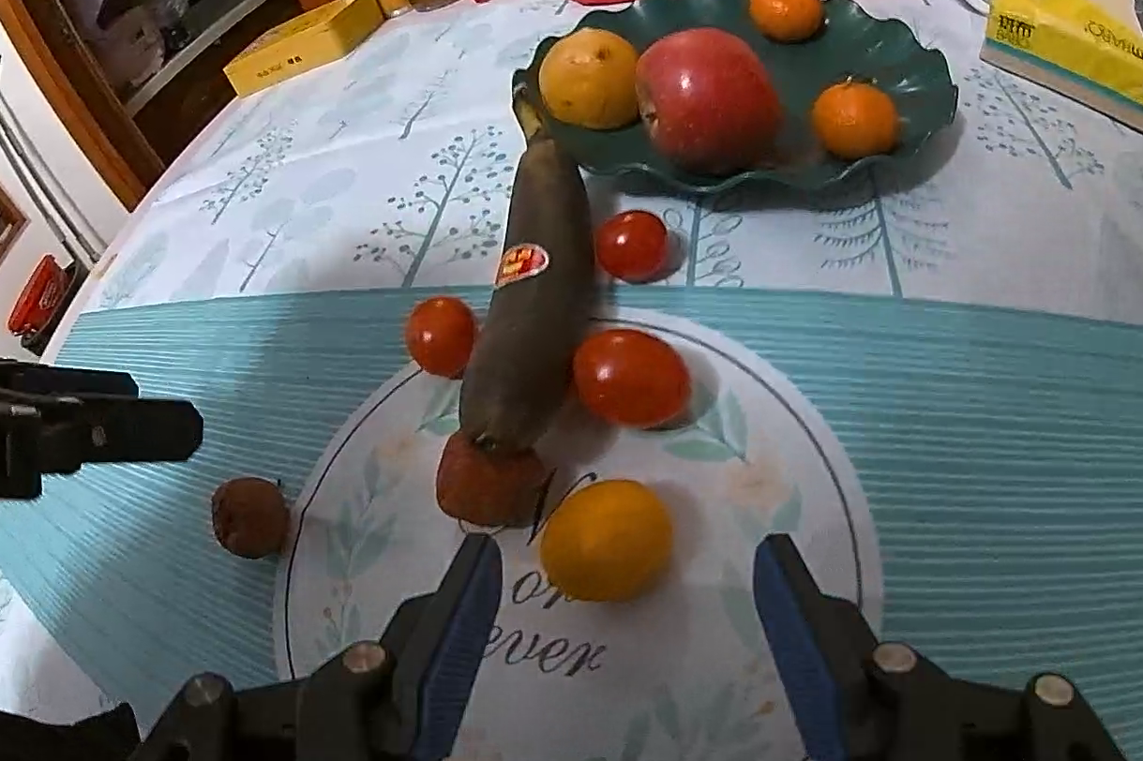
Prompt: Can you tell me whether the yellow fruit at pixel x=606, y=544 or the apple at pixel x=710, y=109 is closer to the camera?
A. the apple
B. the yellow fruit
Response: B. the yellow fruit

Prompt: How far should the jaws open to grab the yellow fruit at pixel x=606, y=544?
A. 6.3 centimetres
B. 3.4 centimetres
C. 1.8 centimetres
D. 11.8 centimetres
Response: B. 3.4 centimetres

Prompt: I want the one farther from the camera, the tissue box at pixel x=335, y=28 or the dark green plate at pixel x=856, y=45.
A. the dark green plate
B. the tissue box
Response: B. the tissue box

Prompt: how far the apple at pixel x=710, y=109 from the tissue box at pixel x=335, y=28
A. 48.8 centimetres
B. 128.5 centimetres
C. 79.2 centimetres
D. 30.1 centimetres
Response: A. 48.8 centimetres

